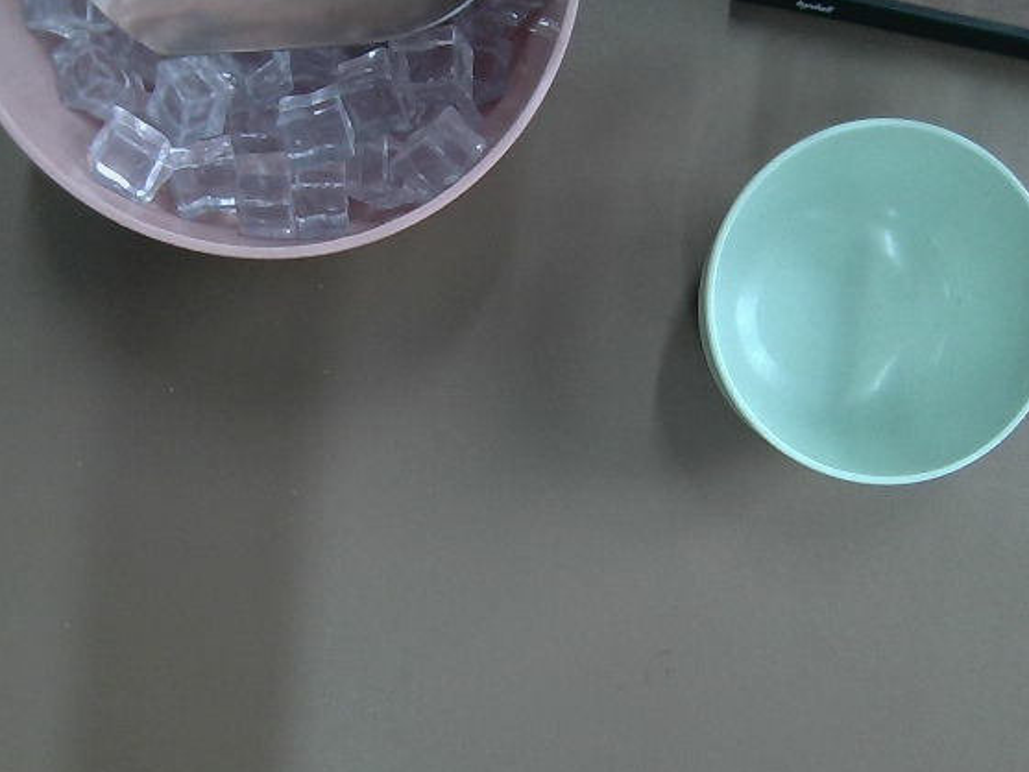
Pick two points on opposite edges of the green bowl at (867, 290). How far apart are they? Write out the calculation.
Physical size ≈ 13.4 cm
Edges: (866, 120), (866, 482)
Size in pixels = 482 - 120 = 362 px
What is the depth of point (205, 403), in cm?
36.0
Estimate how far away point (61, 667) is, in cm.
35.8
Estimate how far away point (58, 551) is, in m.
0.36
